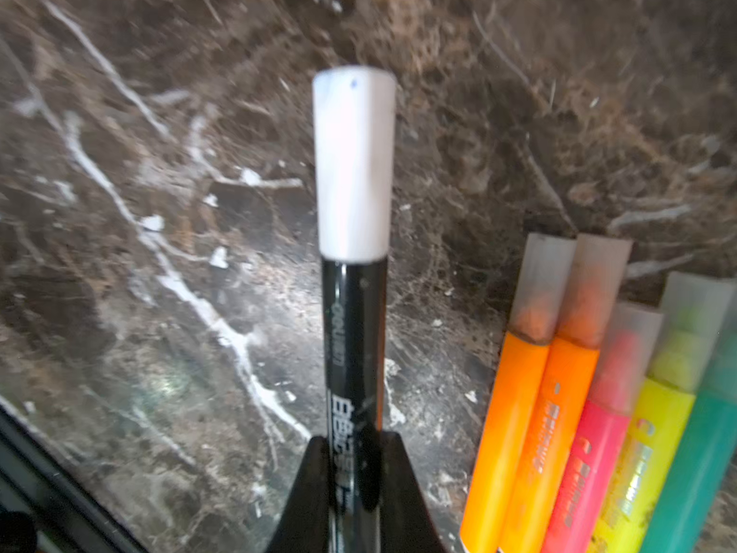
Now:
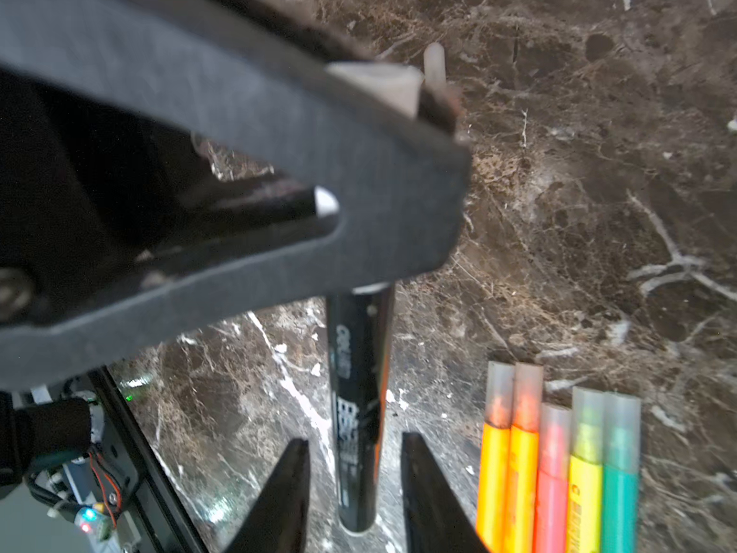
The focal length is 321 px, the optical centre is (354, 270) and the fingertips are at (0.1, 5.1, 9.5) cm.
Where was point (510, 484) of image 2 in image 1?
[539, 419]
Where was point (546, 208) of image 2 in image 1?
out of view
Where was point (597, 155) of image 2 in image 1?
out of view
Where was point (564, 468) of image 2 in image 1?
[631, 397]
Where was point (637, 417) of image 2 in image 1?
out of view
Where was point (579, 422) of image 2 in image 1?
[673, 329]
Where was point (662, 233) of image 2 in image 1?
out of view
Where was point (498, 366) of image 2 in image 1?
[545, 242]
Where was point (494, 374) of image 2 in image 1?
[537, 256]
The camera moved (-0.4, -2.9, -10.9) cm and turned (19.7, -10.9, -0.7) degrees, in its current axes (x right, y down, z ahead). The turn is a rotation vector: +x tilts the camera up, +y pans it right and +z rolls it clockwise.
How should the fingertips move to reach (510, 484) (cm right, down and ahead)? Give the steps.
Same point in image 1: (539, 419)
Lens distortion: small
Without the rotation = (539, 419) rotated by (-19.7, 10.9, 0.7) degrees = (708, 640)
Disparity in x = 708 - 510 = 198 px
Pixels from centre = 708 - 354 = 354 px
Depth = (focal length · move right - pixels from centre · move ahead) / disparity = (321 · (-0.4) - 354 · (-10.9)) / 198 = (-128.4 - (-3858.6)) / 198 = 3730.2 / 198 = 18.8 cm
Right of the camera ≈ 9.2 cm
Down from the camera ≈ 11.7 cm
From the fingertips = (right, down, depth) - fingertips = (9.2, 11.7, 18.8) - (0.1, 5.1, 9.5) = (9.1, 6.6, 9.3) cm
Between the fingers? no
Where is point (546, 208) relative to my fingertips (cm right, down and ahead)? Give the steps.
Same point in image 1: out of view, so can't triangulate
Estimated depth ≈ 20.9 cm
Right of the camera ≈ 12.6 cm
Down from the camera ≈ -3.8 cm
From the fingertips = (right, down, depth) - fingertips = (12.6, -3.8, 20.9) - (0.1, 5.1, 9.5) = (12.5, -8.9, 11.4) cm
Between the fingers? no
